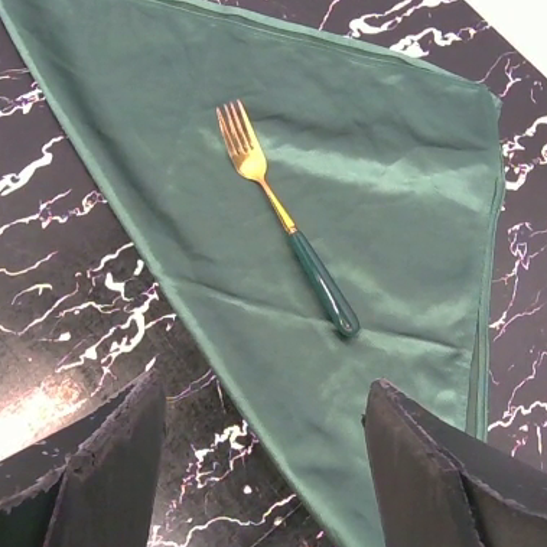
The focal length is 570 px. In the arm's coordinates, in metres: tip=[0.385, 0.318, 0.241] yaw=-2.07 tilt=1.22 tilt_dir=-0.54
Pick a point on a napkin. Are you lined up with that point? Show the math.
Napkin: at (380, 142)
Where the gripper would land, going straight down: (224, 470)
Gap right in the image ≈ 0.117 m
Gap up in the image ≈ 0.246 m
Image right, in the arm's axes = (cos(yaw), sin(yaw)) = (cos(-2.07), sin(-2.07)) = (-0.479, -0.878)
Image up, in the arm's axes = (-sin(yaw), cos(yaw)) = (0.878, -0.479)
Move = gap right × image right + gap up × image up = 0.117 × (-0.479, -0.878) + 0.246 × (0.878, -0.479) = (0.160, -0.221) m
Goal = tip + move = (0.385, 0.318) + (0.160, -0.221) = (0.545, 0.097) m
Distance to move = √(0.160² + (-0.221)²) = 0.273 m
Lined up (within 0.02 m)? 0.273 ≥ 0.02, so no
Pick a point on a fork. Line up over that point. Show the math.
Fork: at (241, 145)
Where the gripper would land, going straight down: (224, 470)
Gap right in the image ≈ 0.009 m
Gap up in the image ≈ 0.236 m
Image right, in the arm's axes = (cos(yaw), sin(yaw)) = (cos(-2.07), sin(-2.07)) = (-0.479, -0.878)
Image up, in the arm's axes = (-sin(yaw), cos(yaw)) = (0.878, -0.479)
Move = gap right × image right + gap up × image up = 0.009 × (-0.479, -0.878) + 0.236 × (0.878, -0.479) = (0.203, -0.121) m
Goal = tip + move = (0.385, 0.318) + (0.203, -0.121) = (0.588, 0.197) m
Distance to move = √(0.203² + (-0.121)²) = 0.236 m
Already lined up (within 0.02 m)? 0.236 ≥ 0.02, so no
